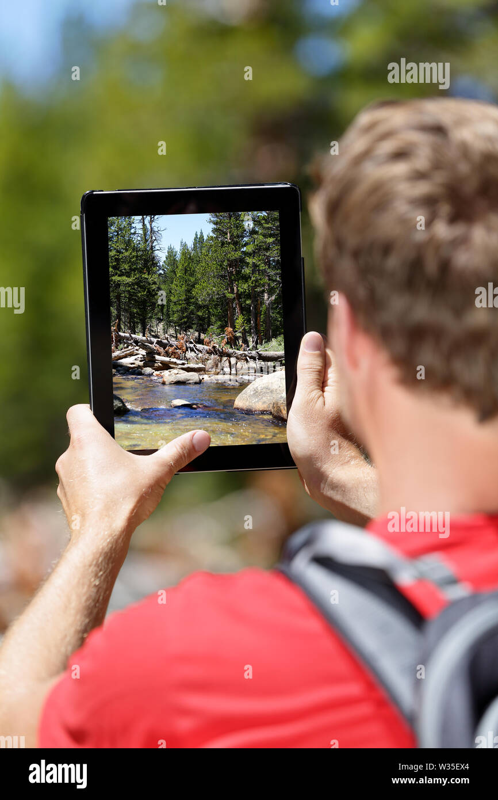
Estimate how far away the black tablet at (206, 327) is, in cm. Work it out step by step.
Edges: (193, 188), (193, 472)
Real size ≈ 24.9 cm
Size in the image = 472 - 188 = 284 px
Focal length ≈ 2040 px
Distance = focal length * real size / size in the image = 2040 * 24.9 / 284 = 178.9 cm
